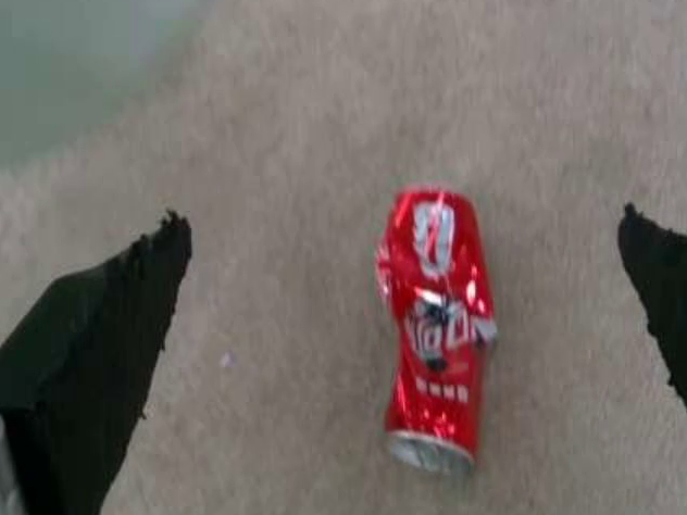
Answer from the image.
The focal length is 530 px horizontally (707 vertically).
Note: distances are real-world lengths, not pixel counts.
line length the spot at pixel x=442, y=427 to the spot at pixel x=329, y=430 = 93 millimetres
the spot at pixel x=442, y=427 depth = 289 millimetres
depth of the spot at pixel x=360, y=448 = 347 millimetres
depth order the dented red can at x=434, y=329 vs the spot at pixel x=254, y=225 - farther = The spot at pixel x=254, y=225
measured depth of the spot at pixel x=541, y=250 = 367 millimetres
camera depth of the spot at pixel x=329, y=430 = 356 millimetres
